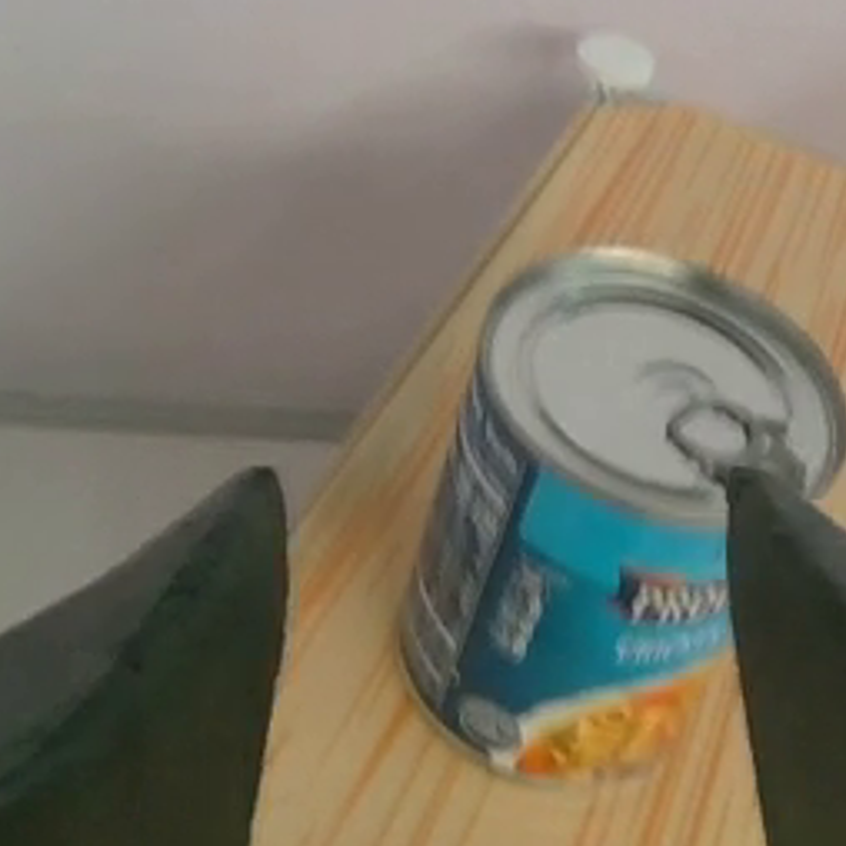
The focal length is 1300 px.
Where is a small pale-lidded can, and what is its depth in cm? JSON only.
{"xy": [567, 631], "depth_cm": 28.5}
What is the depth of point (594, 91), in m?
0.575
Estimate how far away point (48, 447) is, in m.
0.745
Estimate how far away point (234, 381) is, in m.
0.788
